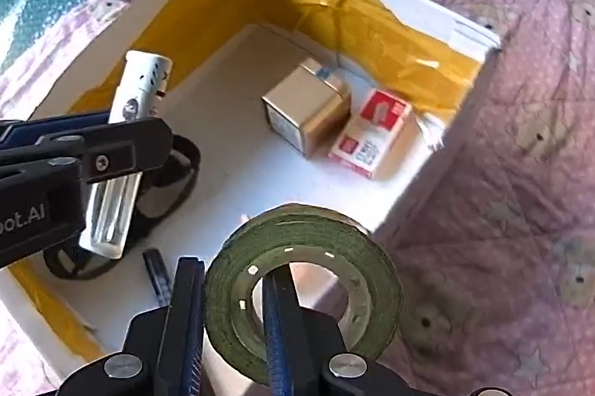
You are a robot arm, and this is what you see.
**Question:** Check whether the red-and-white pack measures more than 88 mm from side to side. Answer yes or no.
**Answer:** no

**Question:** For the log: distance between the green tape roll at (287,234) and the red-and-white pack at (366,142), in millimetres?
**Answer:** 262

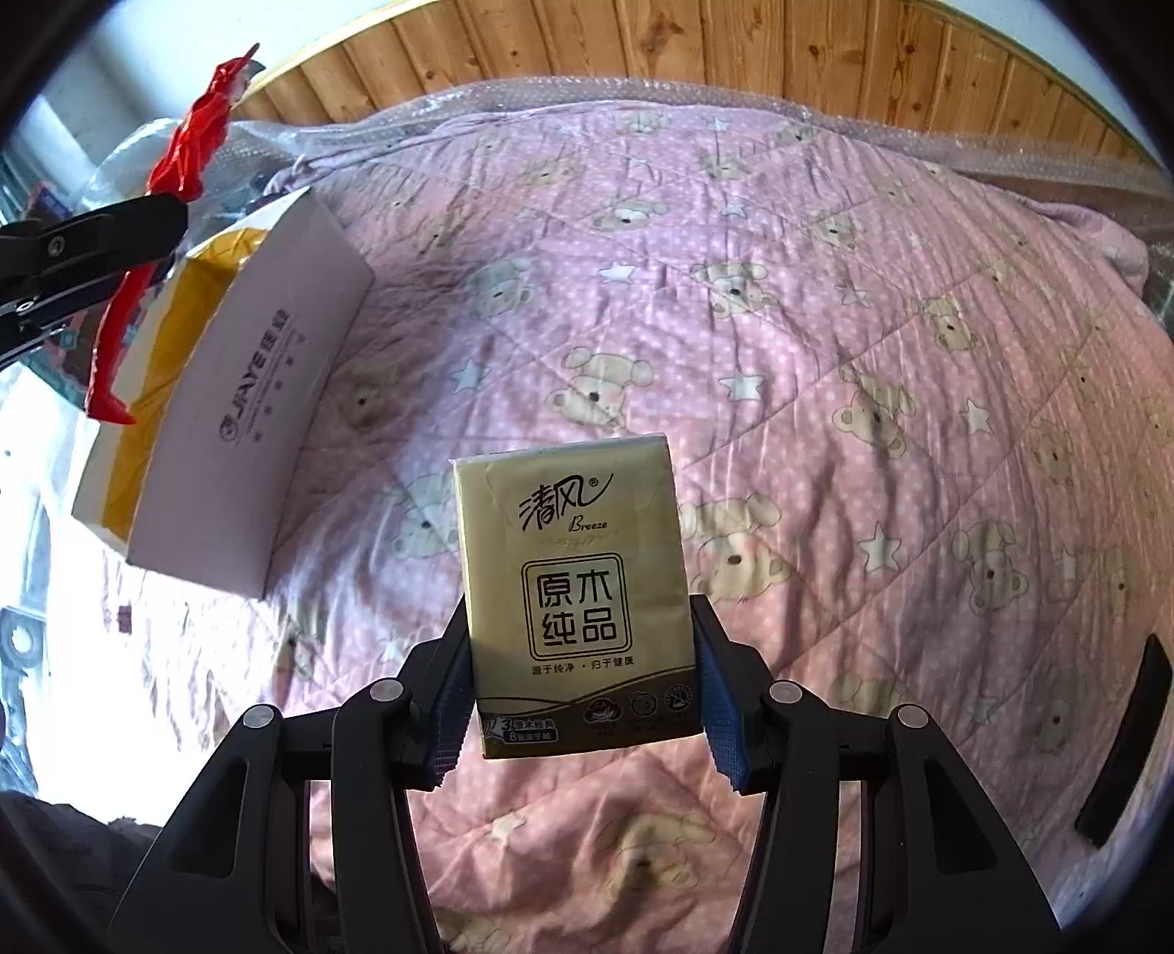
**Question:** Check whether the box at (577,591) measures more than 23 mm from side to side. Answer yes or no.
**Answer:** yes

